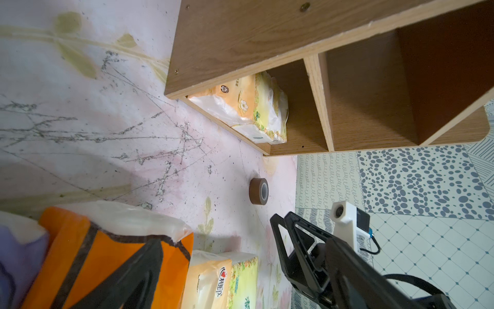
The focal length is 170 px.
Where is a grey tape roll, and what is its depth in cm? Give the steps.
Pixel: (259, 191)
Opposite edges: (257, 204), (259, 178)
Size in pixels = √((259 - 257)² + (204 - 178)²) = 26 px
Real size ≈ 5.5 cm
Distance = focal length × real size / size in pixels = 170 × 5.5 / 26 = 36.0 cm
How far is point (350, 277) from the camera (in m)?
0.076
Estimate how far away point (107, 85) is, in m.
0.161
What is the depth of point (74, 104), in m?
0.139
